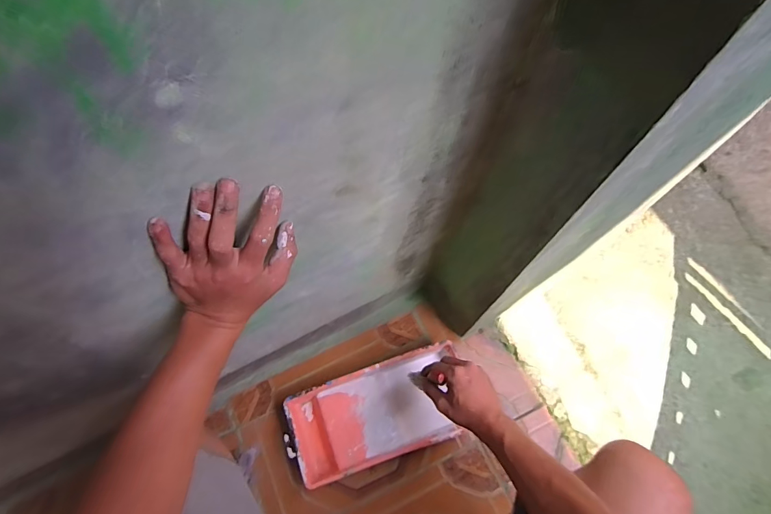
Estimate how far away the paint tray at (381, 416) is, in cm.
73.2
